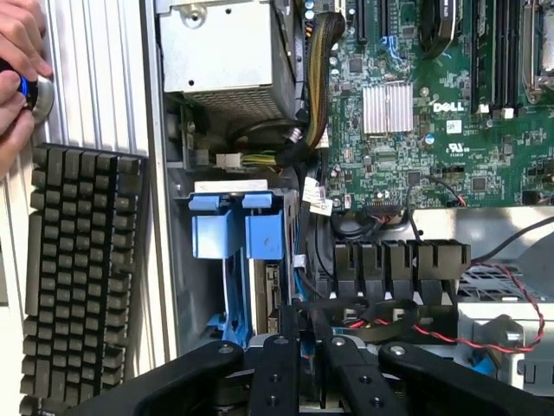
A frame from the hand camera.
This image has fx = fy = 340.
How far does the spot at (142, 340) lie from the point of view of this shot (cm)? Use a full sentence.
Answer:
In this image, the depth of the spot at (142, 340) is roughly 40.1 centimetres.
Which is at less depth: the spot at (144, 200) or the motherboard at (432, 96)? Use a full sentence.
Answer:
The spot at (144, 200) and the motherboard at (432, 96) differ in depth, and the closer of them is the motherboard at (432, 96).
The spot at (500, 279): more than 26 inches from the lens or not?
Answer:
nope
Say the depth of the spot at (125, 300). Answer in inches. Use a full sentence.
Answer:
Seen from the camera, the spot at (125, 300) lies at a depth of 14.4 inches.
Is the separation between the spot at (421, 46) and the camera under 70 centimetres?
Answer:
yep
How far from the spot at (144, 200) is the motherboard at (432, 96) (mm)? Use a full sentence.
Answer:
Taking depth into account, the motherboard at (432, 96) and the spot at (144, 200) are 308 millimetres apart.
